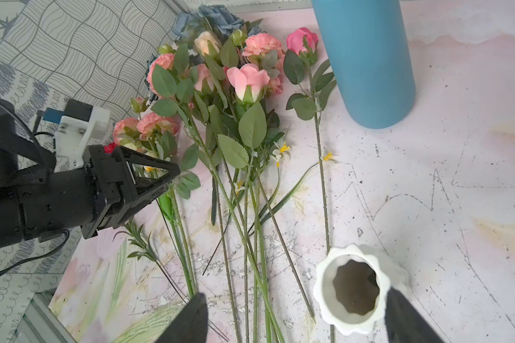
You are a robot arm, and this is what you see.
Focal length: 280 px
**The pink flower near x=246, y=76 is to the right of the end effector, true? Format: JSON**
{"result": false}

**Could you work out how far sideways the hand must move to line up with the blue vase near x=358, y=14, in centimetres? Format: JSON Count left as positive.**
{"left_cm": -5.5}

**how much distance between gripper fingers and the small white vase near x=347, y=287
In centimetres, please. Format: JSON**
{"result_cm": 11.6}

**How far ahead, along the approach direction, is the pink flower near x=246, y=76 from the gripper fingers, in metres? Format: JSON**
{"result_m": 0.356}

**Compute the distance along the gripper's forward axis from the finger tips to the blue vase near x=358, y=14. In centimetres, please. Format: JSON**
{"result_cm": 20.2}

